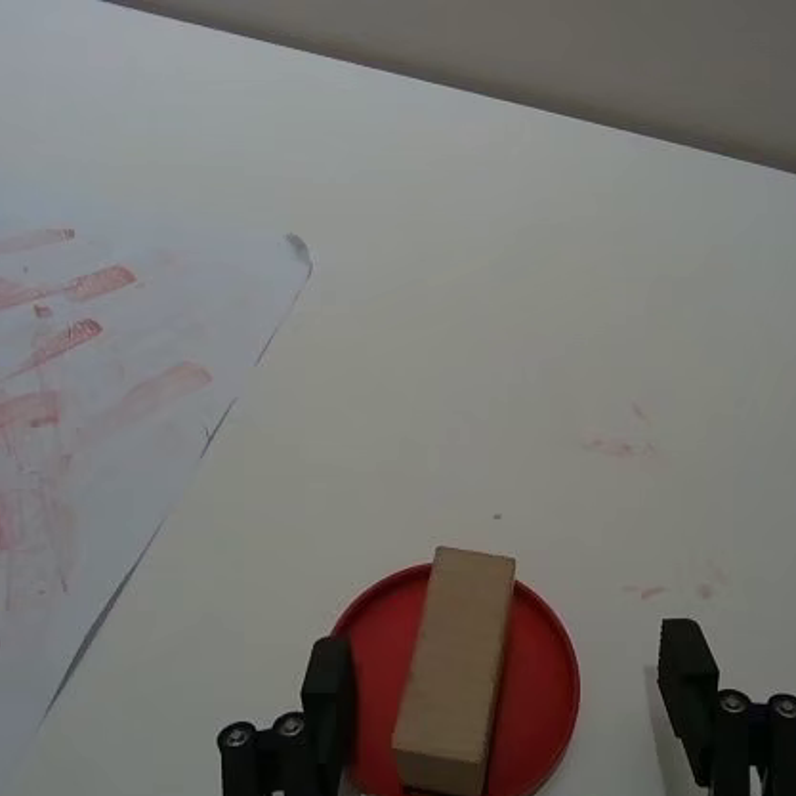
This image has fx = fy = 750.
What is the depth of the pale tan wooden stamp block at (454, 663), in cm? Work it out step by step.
Real span ≈ 5.4 cm
Edges: (433, 791), (473, 551)
Span in pixels = sqrt((473 - 433)^2 + (791 - 551)^2) = 243 px
Depth = focal length * real span / span in pixels = 750 * 5.4 / 243 = 16.7 cm
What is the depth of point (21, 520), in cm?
21.3
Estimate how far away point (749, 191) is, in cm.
31.3
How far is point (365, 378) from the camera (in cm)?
25.0
